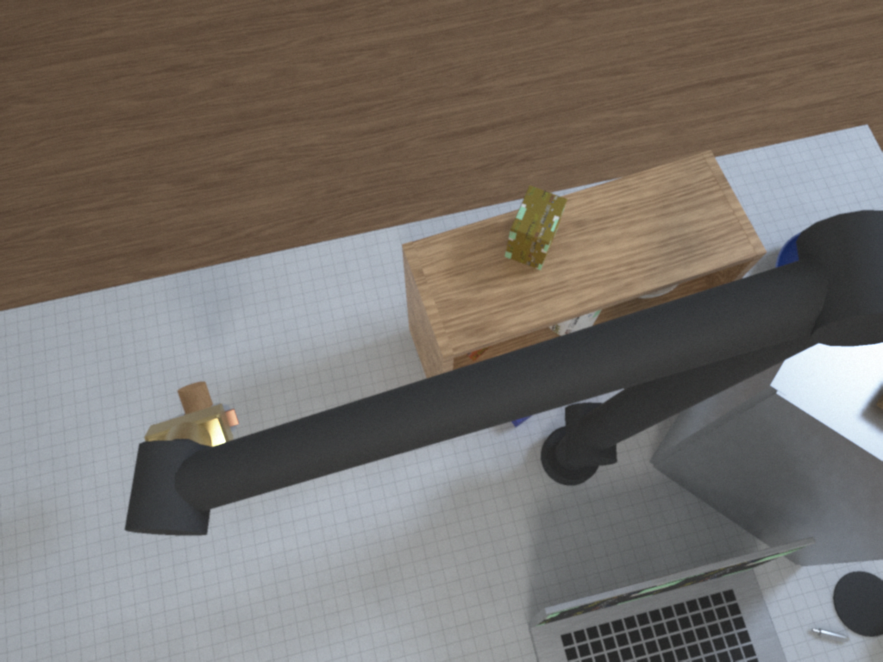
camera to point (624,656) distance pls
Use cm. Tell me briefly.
Roughly 103.8 cm from the viewpoint.
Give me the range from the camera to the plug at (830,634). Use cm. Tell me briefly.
Looks like 105.3 cm.
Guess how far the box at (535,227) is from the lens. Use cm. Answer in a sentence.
It's roughly 85.1 cm from the lens.
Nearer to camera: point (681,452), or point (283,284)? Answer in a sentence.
Point (681,452) is closer to the camera.
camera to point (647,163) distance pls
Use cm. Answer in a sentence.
Point (647,163) sits about 240.3 cm away.
